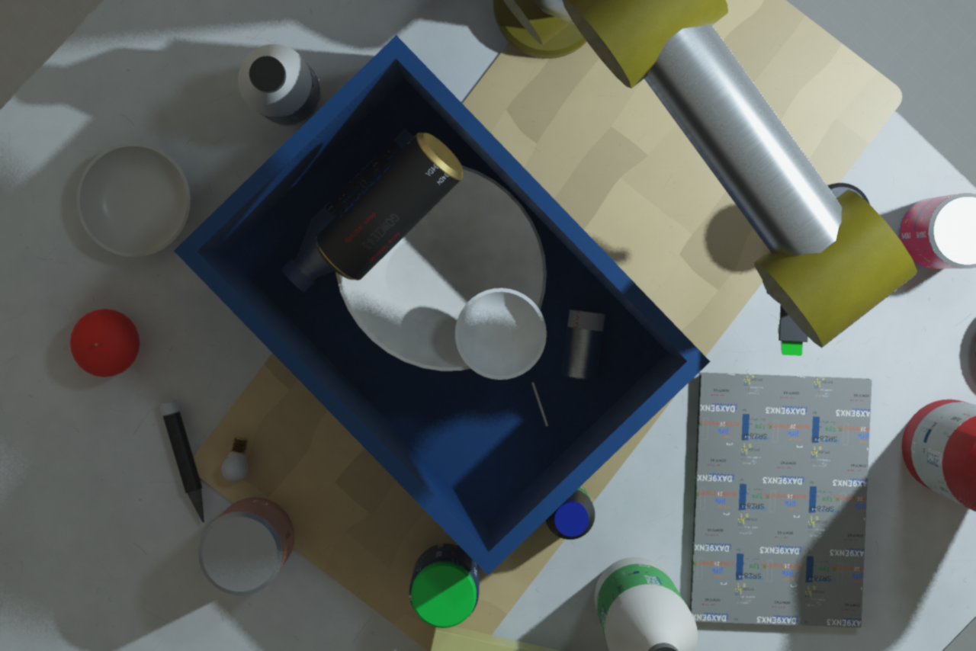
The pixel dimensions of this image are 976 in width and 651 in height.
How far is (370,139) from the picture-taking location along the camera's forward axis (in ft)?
5.635

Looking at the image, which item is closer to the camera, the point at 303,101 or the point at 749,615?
the point at 303,101

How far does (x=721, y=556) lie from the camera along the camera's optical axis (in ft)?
5.637

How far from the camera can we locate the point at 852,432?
1715mm

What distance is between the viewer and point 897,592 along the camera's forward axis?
5.696 ft

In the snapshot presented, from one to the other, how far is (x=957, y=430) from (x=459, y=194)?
48.4 centimetres

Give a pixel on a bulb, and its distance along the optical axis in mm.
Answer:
(236, 461), 1708 mm

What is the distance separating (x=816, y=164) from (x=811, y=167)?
45.5 cm

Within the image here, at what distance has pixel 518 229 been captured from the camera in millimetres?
1673

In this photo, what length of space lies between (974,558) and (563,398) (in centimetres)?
41.5

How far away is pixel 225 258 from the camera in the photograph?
168.9 centimetres

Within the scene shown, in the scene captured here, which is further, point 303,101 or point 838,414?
point 838,414

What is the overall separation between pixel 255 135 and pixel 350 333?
0.204 meters

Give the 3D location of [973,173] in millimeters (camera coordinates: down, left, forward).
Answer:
(-214, -681, 2600)

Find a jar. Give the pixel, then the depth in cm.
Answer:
(444, 585), 162.4 cm

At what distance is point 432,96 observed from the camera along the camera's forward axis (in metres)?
1.550

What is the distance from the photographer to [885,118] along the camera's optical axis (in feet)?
5.642

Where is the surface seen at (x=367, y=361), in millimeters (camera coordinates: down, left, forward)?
(34, 112, 1724)
